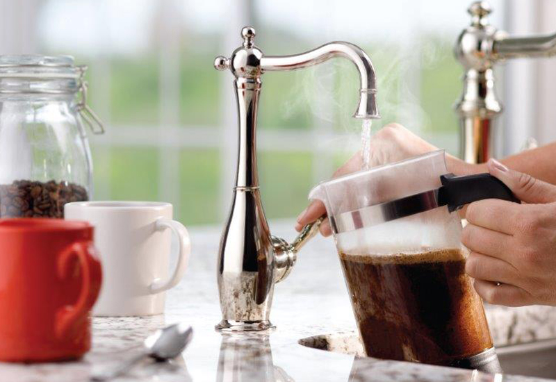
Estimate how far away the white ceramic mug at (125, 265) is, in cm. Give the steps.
Endpoints: (64, 218), (173, 218)
True size ≈ 8.6 cm
Apparent size = 173 − 64 = 109 px
Focal length ≈ 1450 px
Depth = focal length × true size / apparent size = 1450 × 8.6 / 109 = 114.4 cm
